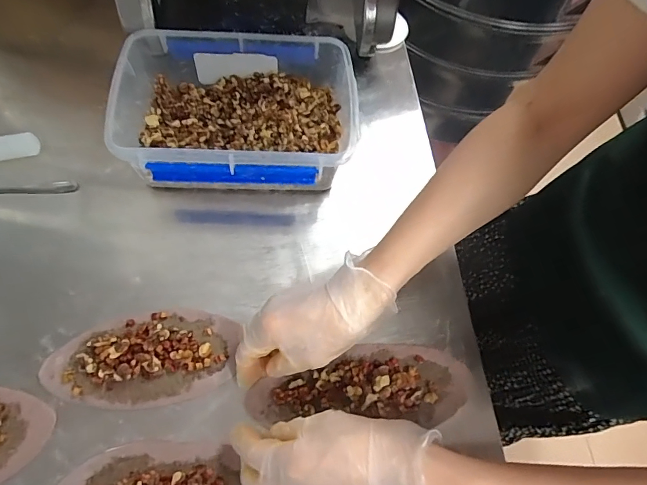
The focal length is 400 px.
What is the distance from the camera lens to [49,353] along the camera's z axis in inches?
15.01

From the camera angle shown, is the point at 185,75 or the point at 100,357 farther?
the point at 185,75

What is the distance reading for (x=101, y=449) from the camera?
355mm

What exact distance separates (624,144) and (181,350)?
21.36 inches

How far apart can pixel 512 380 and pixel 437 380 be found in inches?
14.33

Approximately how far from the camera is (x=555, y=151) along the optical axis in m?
0.351

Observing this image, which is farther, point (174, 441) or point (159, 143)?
point (159, 143)

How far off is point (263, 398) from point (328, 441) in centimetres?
11.3

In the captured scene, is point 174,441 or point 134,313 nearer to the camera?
point 174,441

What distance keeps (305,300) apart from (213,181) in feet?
0.578

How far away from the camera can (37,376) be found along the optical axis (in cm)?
37.0

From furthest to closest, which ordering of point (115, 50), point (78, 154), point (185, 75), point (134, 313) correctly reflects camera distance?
1. point (115, 50)
2. point (185, 75)
3. point (78, 154)
4. point (134, 313)

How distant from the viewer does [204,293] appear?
42.1 cm

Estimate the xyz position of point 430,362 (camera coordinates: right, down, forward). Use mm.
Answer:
(108, 122, 409)

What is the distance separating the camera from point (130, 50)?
431mm

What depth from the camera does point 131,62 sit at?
434 millimetres

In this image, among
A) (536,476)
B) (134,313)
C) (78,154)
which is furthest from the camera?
(78,154)

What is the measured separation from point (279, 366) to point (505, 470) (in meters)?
0.183

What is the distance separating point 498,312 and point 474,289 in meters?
0.063

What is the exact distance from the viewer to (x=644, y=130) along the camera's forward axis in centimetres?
46.4

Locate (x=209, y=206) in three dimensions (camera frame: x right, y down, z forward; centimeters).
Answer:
(-14.1, -4.5, 48.9)

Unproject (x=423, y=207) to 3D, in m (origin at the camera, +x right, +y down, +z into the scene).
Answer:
(0.088, -0.031, 0.355)

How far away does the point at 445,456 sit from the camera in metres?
0.277
